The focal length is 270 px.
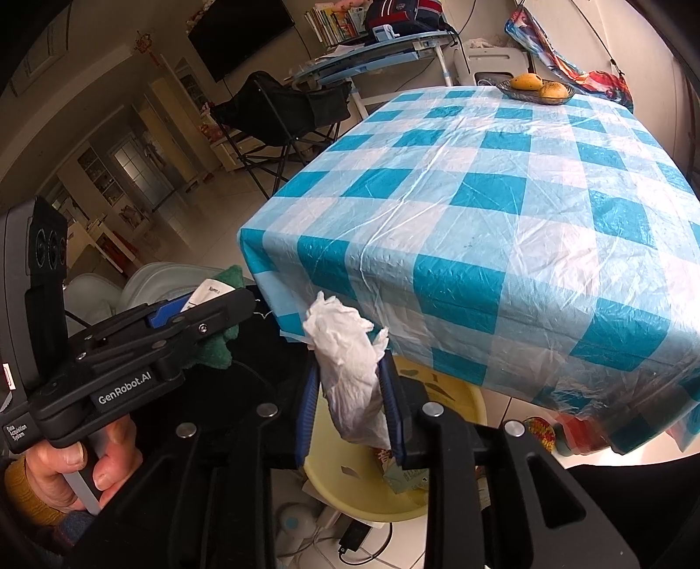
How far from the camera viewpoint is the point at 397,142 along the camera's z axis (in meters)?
0.286

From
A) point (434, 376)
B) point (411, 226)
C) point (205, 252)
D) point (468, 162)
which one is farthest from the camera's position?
point (205, 252)

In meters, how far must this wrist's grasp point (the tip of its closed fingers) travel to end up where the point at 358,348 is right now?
0.029

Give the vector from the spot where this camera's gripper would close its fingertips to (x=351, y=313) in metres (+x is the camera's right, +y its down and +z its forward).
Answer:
(0.000, -0.028, -0.011)

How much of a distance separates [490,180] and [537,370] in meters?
0.149

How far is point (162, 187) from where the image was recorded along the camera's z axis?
3.579 meters

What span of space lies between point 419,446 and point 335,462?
315 millimetres

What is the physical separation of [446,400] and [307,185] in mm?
345

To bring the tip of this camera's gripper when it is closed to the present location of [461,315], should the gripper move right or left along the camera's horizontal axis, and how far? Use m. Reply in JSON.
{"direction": "right", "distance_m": 0.069}

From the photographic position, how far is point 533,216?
0.141 metres

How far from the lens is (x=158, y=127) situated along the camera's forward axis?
9.315 ft

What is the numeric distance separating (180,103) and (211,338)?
4.201 m

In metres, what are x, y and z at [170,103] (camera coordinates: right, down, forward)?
(-2.502, -2.664, 2.397)

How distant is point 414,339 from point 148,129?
5022mm

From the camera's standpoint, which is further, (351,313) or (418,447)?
(351,313)

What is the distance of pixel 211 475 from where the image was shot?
0.055 meters

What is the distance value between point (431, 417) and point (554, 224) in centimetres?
14.5

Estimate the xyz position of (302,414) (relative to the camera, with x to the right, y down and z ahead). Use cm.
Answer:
(-1.5, 3.7, 7.6)

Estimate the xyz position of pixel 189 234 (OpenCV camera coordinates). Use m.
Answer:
(-1.437, -0.535, 2.070)

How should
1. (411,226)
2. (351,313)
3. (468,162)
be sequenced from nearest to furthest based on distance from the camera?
(351,313) < (411,226) < (468,162)

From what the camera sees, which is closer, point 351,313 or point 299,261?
point 351,313

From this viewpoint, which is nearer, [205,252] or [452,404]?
[452,404]

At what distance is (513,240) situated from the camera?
0.445ft

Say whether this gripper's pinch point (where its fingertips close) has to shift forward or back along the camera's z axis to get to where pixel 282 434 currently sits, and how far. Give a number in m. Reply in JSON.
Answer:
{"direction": "back", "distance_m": 0.061}

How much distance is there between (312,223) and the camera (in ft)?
0.745

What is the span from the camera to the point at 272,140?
1.050m

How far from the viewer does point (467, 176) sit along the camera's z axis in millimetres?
195
